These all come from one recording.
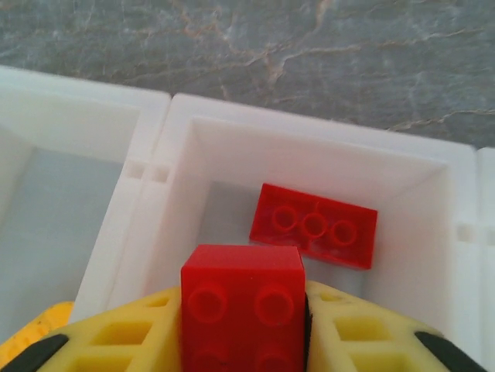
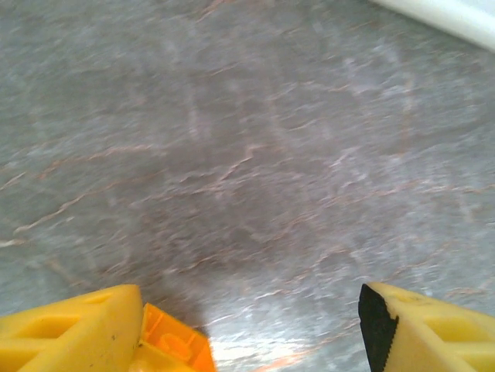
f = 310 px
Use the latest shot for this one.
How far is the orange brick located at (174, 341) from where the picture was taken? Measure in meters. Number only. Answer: 0.112
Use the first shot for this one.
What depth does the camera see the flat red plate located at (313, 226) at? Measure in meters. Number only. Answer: 0.161
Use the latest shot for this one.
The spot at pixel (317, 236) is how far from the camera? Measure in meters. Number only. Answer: 0.140
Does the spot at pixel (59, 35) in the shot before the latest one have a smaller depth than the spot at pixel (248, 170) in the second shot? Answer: Nope.
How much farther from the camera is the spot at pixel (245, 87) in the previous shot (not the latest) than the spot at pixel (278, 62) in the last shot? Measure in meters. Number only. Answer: 0.082
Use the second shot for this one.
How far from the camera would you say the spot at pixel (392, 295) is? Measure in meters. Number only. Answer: 0.080
